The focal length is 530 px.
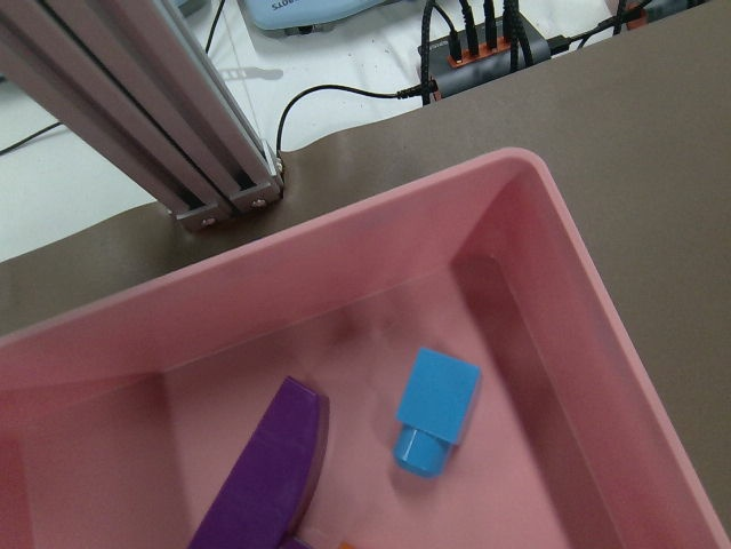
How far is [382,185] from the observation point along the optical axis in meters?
0.329

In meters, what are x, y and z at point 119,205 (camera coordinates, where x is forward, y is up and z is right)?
(0.477, 0.061, -0.224)

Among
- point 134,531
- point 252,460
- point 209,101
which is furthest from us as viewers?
point 134,531

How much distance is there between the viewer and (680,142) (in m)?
0.311

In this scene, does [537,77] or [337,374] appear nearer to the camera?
[337,374]

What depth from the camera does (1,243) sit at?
483 mm

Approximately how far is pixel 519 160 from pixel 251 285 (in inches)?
5.12

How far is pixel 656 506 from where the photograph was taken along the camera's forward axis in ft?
0.669

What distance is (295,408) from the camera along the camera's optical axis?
26.4 cm

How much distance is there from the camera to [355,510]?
0.908 feet

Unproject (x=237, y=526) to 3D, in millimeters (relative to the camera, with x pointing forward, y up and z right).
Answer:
(252, -121, -62)

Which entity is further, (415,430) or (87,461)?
(87,461)

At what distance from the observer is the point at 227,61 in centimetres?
50.4

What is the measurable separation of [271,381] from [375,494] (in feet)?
0.276

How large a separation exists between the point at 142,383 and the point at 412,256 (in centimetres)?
17.7

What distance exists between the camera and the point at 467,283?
302 mm

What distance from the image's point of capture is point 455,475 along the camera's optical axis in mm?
275

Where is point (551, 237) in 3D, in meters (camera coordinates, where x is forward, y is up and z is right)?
(0.217, 0.015, 0.076)

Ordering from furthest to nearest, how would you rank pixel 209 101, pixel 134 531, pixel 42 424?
1. pixel 42 424
2. pixel 134 531
3. pixel 209 101

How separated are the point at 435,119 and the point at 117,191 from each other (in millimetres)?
309

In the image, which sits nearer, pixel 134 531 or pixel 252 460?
pixel 252 460

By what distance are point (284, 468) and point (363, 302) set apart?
0.330 ft

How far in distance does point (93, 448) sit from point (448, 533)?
0.205 metres
